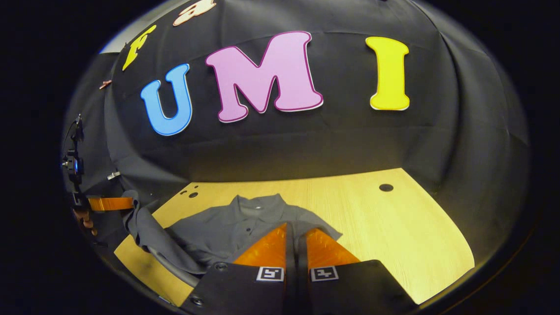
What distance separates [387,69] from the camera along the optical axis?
13.01 inches

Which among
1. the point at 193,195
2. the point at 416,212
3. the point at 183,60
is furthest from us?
the point at 193,195

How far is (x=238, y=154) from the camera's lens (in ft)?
2.023

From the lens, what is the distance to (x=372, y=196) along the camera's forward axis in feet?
1.417

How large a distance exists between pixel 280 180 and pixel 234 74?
50.5 centimetres

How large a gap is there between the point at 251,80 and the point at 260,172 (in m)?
0.407

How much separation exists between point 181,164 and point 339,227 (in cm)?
77.0

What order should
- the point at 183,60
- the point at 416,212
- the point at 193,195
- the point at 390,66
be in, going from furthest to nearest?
1. the point at 193,195
2. the point at 183,60
3. the point at 390,66
4. the point at 416,212

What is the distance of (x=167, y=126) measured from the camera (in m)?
0.535

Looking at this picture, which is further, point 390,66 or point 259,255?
point 390,66

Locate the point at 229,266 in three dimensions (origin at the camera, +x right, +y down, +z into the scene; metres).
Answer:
(-0.031, 0.070, 0.067)

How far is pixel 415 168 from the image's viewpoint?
48.9 centimetres

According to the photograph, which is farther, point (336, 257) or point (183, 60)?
point (183, 60)

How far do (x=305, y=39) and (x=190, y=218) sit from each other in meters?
0.782

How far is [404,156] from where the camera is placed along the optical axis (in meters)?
0.497

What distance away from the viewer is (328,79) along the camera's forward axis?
39.6cm

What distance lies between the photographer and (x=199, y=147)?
61.9 cm

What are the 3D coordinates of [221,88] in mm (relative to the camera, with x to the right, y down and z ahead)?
(-199, -257, 455)

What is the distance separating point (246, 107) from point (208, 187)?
19.78 inches

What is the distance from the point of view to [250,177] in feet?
2.268

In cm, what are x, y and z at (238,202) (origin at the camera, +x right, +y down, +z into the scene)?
(-15.4, 18.6, 54.5)

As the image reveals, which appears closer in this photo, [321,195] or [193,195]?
[321,195]

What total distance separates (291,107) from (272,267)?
46.7cm
